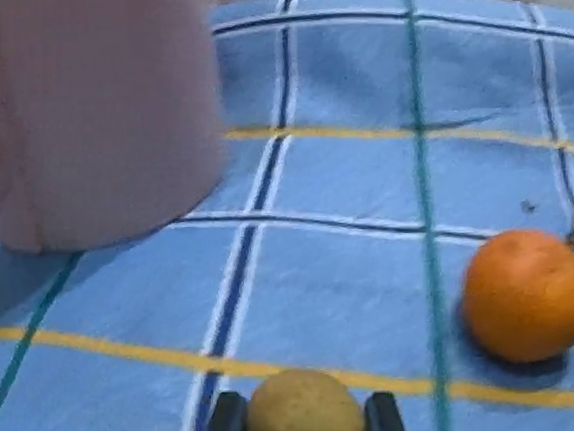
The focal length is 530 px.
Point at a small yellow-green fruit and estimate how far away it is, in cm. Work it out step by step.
Location: (304, 424)
Opposite edges: (246, 426), (366, 426)
Apparent size = 366 − 246 = 120 px
Real size ≈ 2.5 cm
Distance from the camera = focal length × real size / apparent size = 530 × 2.5 / 120 = 11.0 cm
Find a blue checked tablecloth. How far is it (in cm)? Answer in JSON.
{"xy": [148, 307], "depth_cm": 19.8}
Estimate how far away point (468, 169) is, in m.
0.254
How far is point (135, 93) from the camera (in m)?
0.196
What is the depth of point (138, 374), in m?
0.174
